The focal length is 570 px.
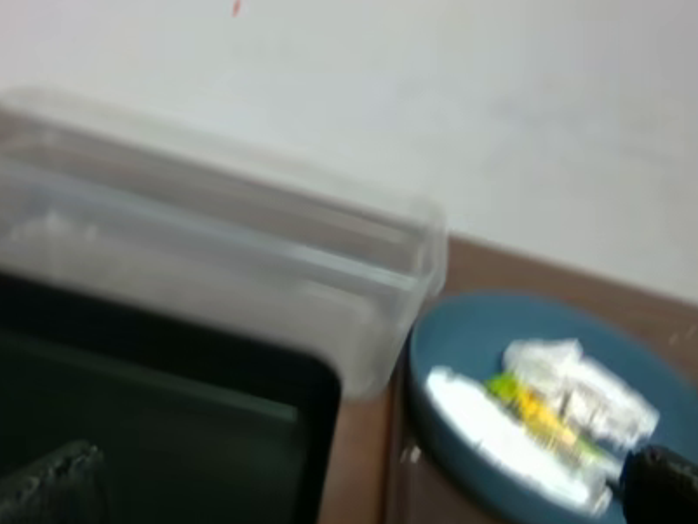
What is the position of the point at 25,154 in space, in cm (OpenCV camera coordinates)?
(-23.5, -7.8, 41.8)

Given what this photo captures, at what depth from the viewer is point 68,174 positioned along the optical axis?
44.0cm

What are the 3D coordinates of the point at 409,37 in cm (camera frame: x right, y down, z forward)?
(5.8, -21.3, 53.9)

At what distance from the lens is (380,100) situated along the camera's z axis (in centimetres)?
56.8

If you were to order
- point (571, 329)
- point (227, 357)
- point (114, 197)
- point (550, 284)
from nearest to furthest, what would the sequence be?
point (114, 197)
point (227, 357)
point (571, 329)
point (550, 284)

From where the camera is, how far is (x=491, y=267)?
574mm

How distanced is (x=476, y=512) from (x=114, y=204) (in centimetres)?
25.3

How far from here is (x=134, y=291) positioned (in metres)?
0.335

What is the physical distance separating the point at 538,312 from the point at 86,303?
309 millimetres

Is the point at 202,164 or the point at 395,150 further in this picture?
the point at 395,150

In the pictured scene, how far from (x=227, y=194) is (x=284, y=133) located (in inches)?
7.36

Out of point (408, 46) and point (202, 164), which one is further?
point (408, 46)

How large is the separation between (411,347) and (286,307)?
3.08 inches

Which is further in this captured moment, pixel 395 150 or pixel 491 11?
pixel 395 150

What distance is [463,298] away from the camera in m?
0.402

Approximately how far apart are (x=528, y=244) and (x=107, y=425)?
469 mm

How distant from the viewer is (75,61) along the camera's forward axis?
59.1 cm

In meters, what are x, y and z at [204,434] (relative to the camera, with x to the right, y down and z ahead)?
(-0.077, 0.092, 0.302)

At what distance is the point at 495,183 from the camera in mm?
592

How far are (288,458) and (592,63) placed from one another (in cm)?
45.4

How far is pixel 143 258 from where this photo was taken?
0.322 m

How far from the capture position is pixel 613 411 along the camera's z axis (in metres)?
0.362

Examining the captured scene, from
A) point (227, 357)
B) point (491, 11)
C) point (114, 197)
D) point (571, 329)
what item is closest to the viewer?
point (114, 197)
